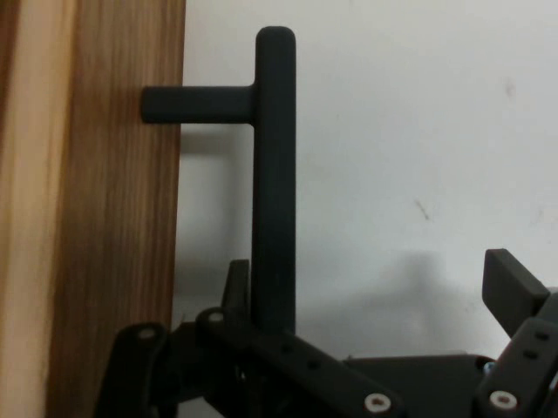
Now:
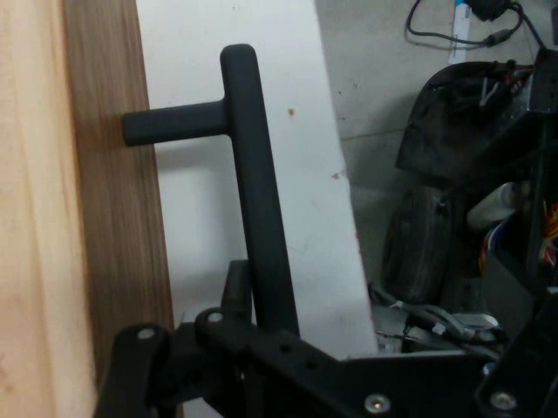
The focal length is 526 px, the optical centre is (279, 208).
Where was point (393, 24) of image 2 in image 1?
out of view
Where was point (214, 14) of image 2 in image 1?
out of view
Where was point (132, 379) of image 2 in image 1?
on the gripper
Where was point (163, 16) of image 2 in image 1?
out of view
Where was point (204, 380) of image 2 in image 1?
moved
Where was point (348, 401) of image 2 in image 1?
on the gripper
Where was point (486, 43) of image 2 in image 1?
out of view
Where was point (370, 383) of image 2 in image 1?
on the gripper
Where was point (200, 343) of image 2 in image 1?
on the gripper
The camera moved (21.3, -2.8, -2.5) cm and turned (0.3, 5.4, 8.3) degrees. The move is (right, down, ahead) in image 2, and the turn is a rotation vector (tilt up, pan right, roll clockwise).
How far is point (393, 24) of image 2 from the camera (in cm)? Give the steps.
Same point in image 1: out of view, so can't triangulate
Estimated depth ≈ 108.7 cm
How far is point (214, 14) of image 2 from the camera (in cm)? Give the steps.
Same point in image 1: out of view, so can't triangulate
Estimated depth ≈ 27.2 cm
